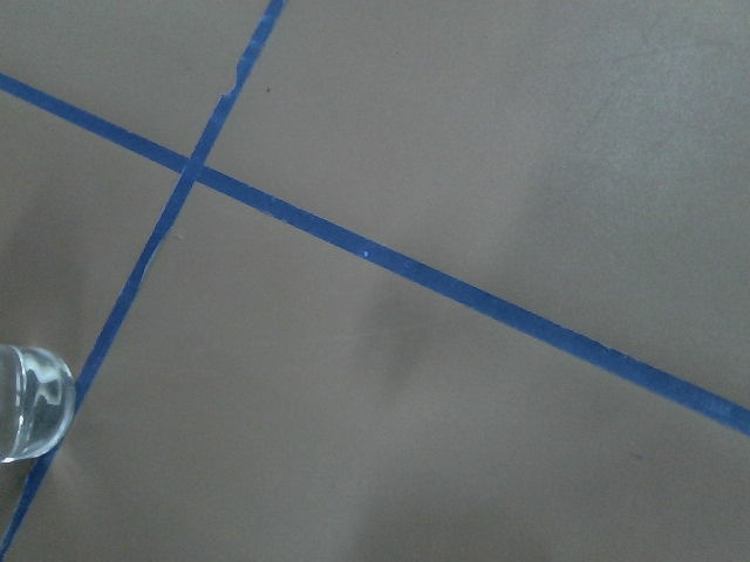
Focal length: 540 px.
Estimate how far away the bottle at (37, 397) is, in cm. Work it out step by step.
Actual size ≈ 5.7 cm
Endpoints: (37, 348), (37, 456)
Size in the image = 456 - 348 = 108 px
Distance = focal length · actual size / size in the image = 540 · 5.7 / 108 = 28.5 cm
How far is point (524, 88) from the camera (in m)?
0.266
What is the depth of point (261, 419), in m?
0.272
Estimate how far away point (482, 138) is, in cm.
26.7
